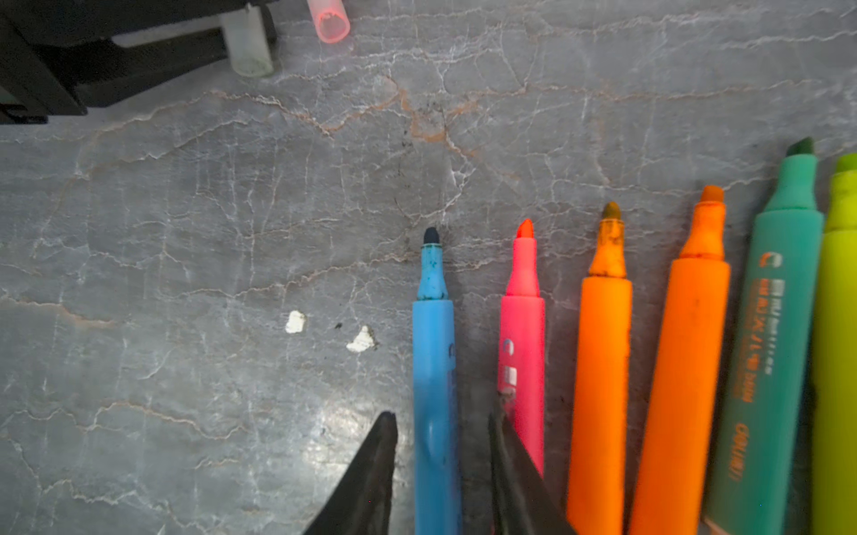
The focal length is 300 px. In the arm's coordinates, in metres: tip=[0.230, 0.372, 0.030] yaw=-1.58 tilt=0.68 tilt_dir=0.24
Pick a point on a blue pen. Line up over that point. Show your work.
Blue pen: at (435, 413)
Spot straight below the gripper: (436, 428)
Error right in the picture ≈ 0.000 m
Error up in the picture ≈ 0.004 m
Picture right, in the arm's axes = (cos(yaw), sin(yaw)) = (cos(-1.58), sin(-1.58)) = (-0.009, -1.000)
Picture up, in the arm's axes = (-sin(yaw), cos(yaw)) = (1.000, -0.009)
Move = error right × picture right + error up × picture up = 0.000 × (-0.009, -1.000) + 0.004 × (1.000, -0.009) = (0.004, 0.000) m
New position = tip + move = (0.230, 0.372) + (0.004, 0.000) = (0.234, 0.372) m
Distance to move = √(0.004² + 0.000²) = 0.004 m
Lined up before the move (within 0.02 m)? 0.004 < 0.02, so yes
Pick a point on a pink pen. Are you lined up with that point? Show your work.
Pink pen: at (522, 305)
Spot straight below the gripper: (436, 428)
Error right in the picture ≈ 0.029 m
Error up in the picture ≈ 0.035 m
Picture right, in the arm's axes = (cos(yaw), sin(yaw)) = (cos(-1.58), sin(-1.58)) = (-0.009, -1.000)
Picture up, in the arm's axes = (-sin(yaw), cos(yaw)) = (1.000, -0.009)
Move = error right × picture right + error up × picture up = 0.029 × (-0.009, -1.000) + 0.035 × (1.000, -0.009) = (0.035, -0.029) m
New position = tip + move = (0.230, 0.372) + (0.035, -0.029) = (0.265, 0.343) m
Distance to move = √(0.035² + (-0.029)²) = 0.045 m
Lined up (within 0.02 m)? 0.045 ≥ 0.02, so no
